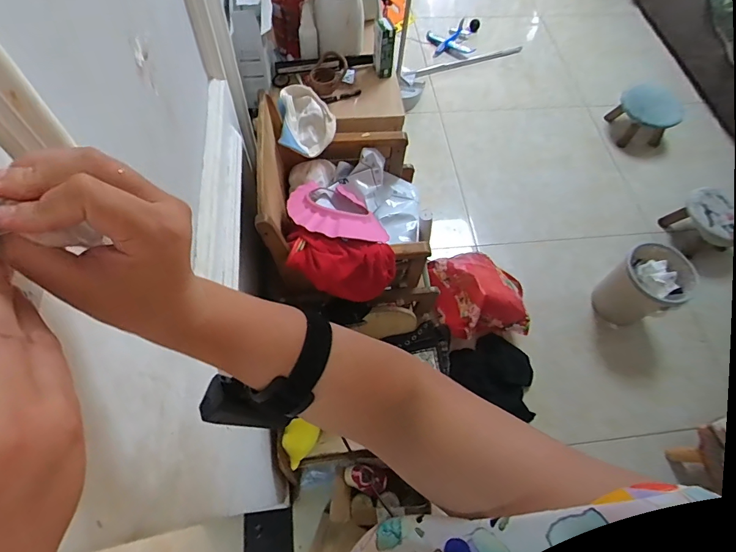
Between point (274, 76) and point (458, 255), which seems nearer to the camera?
point (274, 76)

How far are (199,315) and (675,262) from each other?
5.289ft

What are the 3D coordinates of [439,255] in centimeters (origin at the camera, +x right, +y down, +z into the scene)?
(29.2, -8.3, 167.0)

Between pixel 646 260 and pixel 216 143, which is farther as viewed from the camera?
pixel 646 260

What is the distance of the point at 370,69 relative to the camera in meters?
1.181

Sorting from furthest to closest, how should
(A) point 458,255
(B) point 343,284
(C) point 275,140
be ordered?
(A) point 458,255, (C) point 275,140, (B) point 343,284

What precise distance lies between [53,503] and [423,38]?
288.8 cm

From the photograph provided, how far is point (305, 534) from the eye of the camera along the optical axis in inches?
48.66

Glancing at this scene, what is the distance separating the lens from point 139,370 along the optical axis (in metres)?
0.354

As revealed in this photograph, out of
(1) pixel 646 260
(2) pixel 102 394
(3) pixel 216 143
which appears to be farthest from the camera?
(1) pixel 646 260

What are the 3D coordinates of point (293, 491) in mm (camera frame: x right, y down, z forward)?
(-229, 662, 1258)

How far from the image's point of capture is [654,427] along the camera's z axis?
4.497 ft

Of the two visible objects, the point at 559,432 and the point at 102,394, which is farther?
the point at 559,432

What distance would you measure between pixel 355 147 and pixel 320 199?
0.583 feet

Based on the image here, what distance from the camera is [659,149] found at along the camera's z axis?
214.9cm

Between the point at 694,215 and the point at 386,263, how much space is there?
4.949 feet

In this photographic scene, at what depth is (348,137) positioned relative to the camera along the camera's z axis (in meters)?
1.103

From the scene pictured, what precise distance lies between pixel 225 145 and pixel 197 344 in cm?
64.2

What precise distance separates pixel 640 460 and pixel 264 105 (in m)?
1.604

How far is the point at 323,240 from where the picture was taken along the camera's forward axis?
2.816ft

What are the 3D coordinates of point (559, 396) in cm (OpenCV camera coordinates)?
(67.4, 42.6, 145.0)

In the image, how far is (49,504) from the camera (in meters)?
0.157

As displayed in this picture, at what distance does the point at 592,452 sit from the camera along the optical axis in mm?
1418
